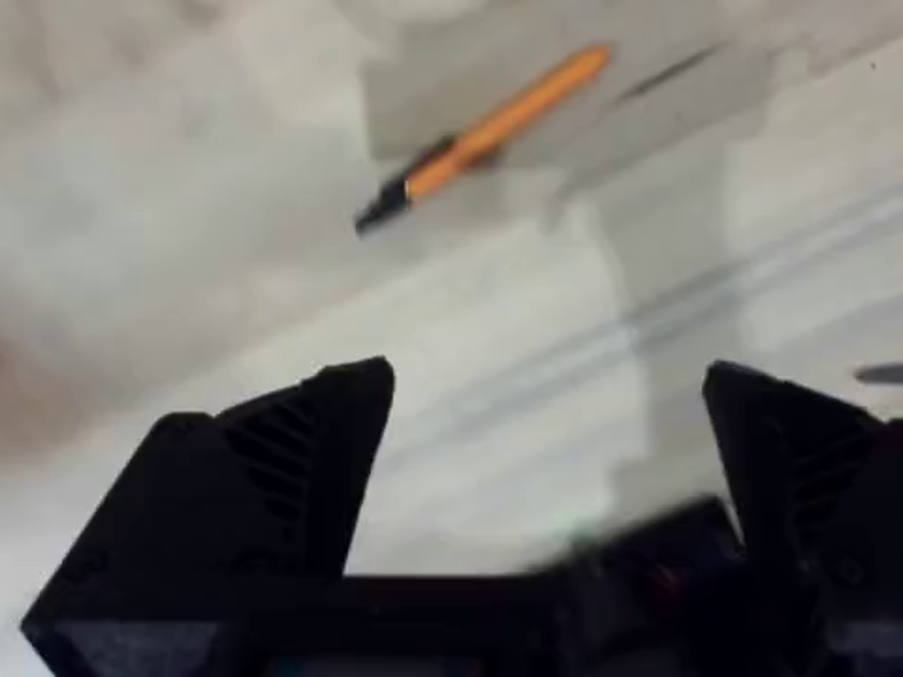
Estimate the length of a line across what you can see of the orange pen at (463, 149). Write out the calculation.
True size ≈ 14.5 cm
Edge pixels: (356, 222), (609, 50)
Apparent size = √((609 - 356)² + (222 - 50)²) = 306 px
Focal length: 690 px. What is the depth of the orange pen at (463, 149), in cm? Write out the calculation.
Distance from the camera = focal length × true size / apparent size = 690 × 14.5 / 306 = 32.7 cm
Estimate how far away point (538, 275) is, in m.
0.372
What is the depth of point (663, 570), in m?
0.479
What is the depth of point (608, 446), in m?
0.447
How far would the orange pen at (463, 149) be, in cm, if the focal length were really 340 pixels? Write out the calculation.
Distance from the camera = focal length × true size / apparent size = 340 × 14.5 / 306 = 16.1 cm
